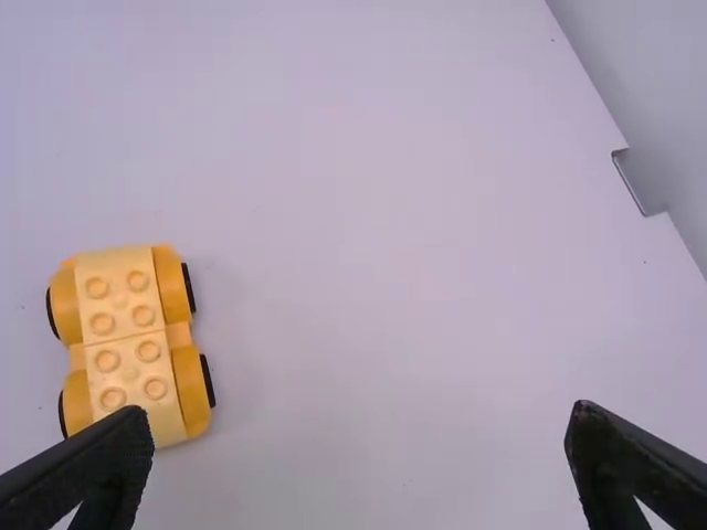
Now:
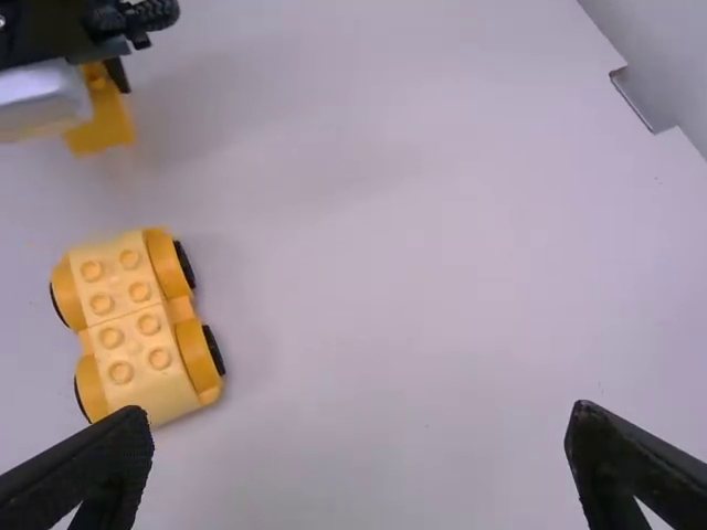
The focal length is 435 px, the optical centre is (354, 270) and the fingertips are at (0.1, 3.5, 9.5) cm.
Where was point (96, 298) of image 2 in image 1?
[97, 317]
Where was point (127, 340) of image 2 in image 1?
[124, 365]
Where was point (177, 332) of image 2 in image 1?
[174, 360]
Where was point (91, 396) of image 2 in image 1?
[76, 416]
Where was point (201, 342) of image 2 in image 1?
[197, 372]
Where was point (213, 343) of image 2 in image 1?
[208, 374]
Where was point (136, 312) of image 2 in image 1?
[137, 337]
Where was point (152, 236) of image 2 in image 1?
[161, 256]
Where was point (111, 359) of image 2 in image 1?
[104, 384]
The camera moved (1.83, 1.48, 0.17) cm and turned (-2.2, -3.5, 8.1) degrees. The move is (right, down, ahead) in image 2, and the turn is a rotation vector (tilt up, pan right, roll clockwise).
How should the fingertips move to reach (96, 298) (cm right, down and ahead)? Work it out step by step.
In image 1: (97, 317)
Lens distortion: small
With the camera's turn undone = (97, 317) rotated by (2.2, 3.5, -8.1) degrees = (140, 331)
Disparity in x = 140 − 96 = 44 px
Pixels from centre = 140 − 354 = -214 px
Depth = (focal length × move right − pixels from centre × move ahead) / disparity = (435 × 1.83 − (-214) × 0.17) / 44 = (796.05 − (-36.38)) / 44 = 832.43 / 44 = 18.9 cm
Right of the camera ≈ -11.4 cm
Down from the camera ≈ 1.3 cm
Offset = (right, down, depth) − fingertips = (-11.4, 1.3, 18.9) − (0.1, 3.5, 9.5) = (-11.5, -2.2, 9.4) cm
If I closed now, would that point be between the fingertips? no
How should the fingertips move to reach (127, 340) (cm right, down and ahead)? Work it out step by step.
In image 1: (124, 365)
Lens distortion: small
With the camera's turn undone = (124, 365) rotated by (2.2, 3.5, -8.1) degrees = (172, 374)
Disparity in x = 172 − 127 = 45 px
Pixels from centre = 172 − 354 = -182 px
Depth = (focal length × move right − pixels from centre × move ahead) / disparity = (435 × 1.83 − (-182) × 0.17) / 45 = (796.05 − (-30.94)) / 45 = 826.99 / 45 = 18.4 cm
Right of the camera = (x − centre x) × depth / focal length = (127 − 354) × 18.4 / 435 = -9.6 cm
Down from the camera = (y − centre y) × depth / focal length = (340 − 270) × 18.4 / 435 = 3.0 cm
Offset = (right, down, depth) − fingertips = (-9.6, 3.0, 18.4) − (0.1, 3.5, 9.5) = (-9.7, -0.5, 8.9) cm
If I closed now, would that point be between the fingertips? no
